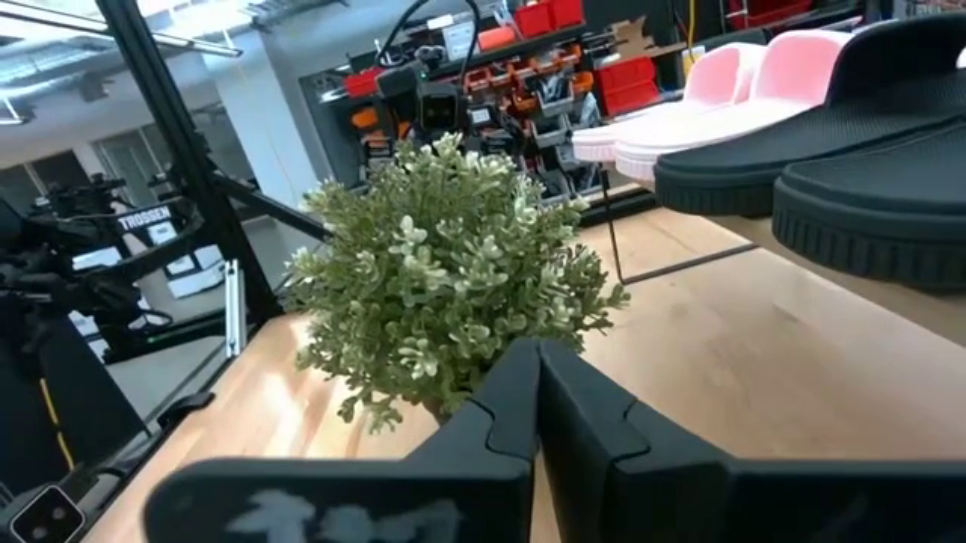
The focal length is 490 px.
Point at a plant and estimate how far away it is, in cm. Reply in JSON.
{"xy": [450, 273], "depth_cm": 23.9}
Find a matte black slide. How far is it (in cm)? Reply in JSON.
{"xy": [870, 208], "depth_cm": 15.0}
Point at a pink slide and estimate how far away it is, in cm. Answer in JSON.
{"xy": [790, 82], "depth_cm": 32.4}
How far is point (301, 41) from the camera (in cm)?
429.2
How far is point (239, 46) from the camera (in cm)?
423.0
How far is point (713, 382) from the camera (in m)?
0.361
